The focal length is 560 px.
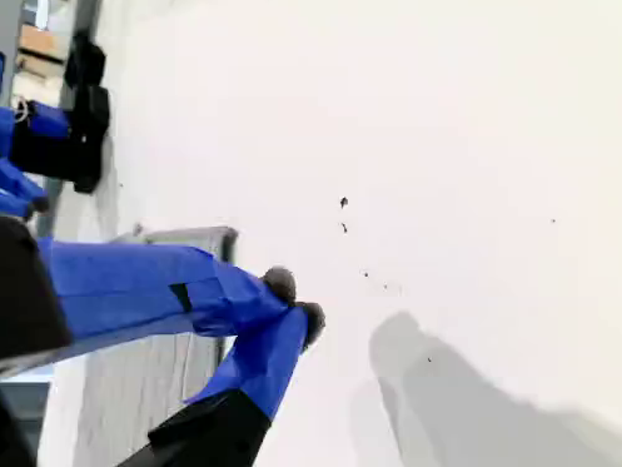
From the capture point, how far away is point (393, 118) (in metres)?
0.158

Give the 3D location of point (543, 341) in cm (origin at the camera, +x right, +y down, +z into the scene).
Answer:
(4.4, 2.0, 10.4)

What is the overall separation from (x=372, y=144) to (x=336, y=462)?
0.301ft

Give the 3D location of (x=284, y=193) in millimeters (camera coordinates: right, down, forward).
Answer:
(-10, -15, 214)

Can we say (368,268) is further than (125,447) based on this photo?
No

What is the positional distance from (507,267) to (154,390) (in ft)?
0.820

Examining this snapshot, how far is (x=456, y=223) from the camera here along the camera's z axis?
0.130 m

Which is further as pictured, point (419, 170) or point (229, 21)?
point (229, 21)

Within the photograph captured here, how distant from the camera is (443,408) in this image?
12.5cm

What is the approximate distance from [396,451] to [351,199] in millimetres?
74

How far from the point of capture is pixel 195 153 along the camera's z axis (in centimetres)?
32.5

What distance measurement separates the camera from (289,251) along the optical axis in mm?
202

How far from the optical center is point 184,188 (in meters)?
0.336

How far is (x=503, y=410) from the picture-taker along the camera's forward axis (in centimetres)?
11.0

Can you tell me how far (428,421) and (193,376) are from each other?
15.9 cm

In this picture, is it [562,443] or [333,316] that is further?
[333,316]

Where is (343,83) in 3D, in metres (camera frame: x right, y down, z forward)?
(0.011, -0.049, 0.186)

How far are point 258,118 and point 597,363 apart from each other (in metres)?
0.185

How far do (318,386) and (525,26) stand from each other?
0.371ft

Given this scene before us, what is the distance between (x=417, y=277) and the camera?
140 mm

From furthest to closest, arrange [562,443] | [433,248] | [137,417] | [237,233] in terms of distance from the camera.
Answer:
[137,417], [237,233], [433,248], [562,443]

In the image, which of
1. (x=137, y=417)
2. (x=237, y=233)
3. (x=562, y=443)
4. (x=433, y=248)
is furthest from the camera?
(x=137, y=417)

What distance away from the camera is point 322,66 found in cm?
20.2
